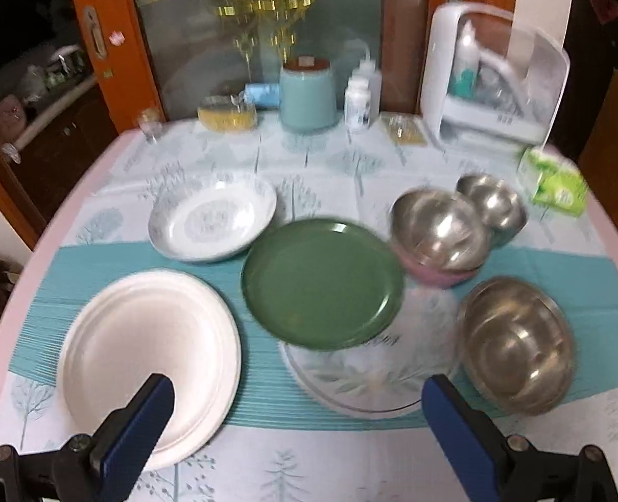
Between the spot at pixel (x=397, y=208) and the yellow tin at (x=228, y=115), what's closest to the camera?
the spot at pixel (x=397, y=208)

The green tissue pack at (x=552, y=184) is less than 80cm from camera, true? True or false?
true

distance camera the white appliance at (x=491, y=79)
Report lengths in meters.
0.405m

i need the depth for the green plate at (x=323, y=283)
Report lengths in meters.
0.341m

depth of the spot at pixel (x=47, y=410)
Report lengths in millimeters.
234mm

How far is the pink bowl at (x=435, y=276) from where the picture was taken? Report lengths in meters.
0.296m

